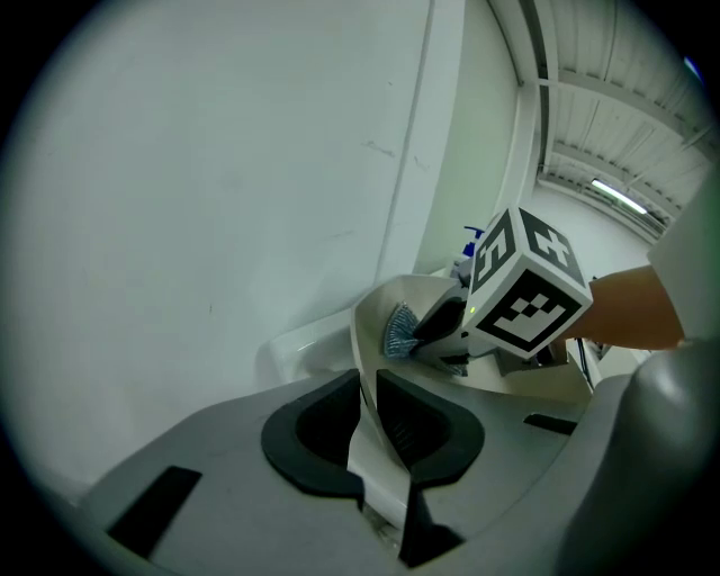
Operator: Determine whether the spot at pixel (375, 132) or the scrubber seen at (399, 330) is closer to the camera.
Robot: the spot at pixel (375, 132)
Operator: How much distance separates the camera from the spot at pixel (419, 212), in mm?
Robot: approximately 230 millimetres
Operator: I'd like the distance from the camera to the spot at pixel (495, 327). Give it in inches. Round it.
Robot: approximately 4 inches
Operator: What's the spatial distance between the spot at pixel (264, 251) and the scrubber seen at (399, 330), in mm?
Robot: approximately 183 millimetres
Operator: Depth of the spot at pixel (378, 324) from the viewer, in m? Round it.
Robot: approximately 0.20 metres
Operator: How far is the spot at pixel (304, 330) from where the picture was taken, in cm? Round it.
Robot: approximately 18 centimetres
